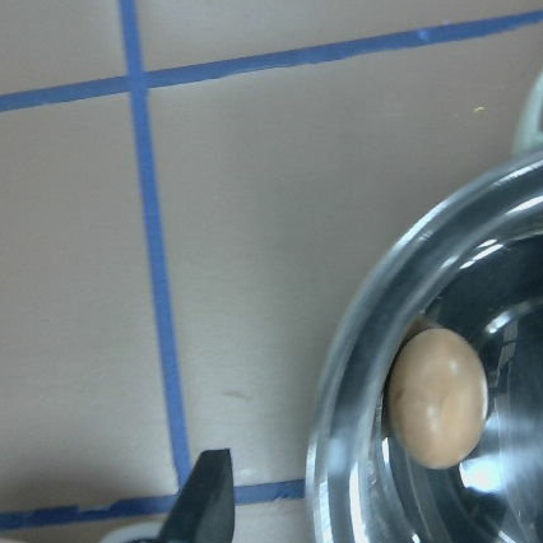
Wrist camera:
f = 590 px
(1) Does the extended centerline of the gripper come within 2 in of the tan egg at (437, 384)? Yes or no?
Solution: Yes.
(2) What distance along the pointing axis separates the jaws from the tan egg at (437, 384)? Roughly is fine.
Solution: Still 10 cm.
